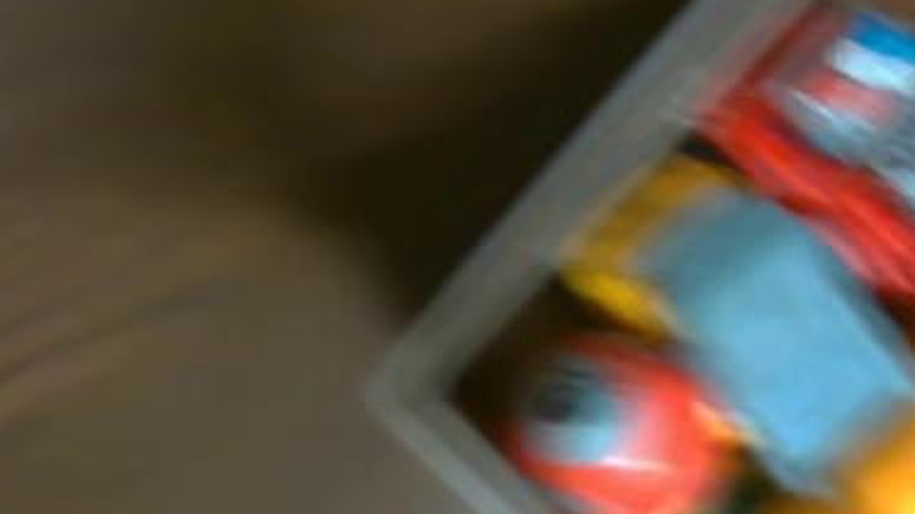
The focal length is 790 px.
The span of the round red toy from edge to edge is 60 mm.
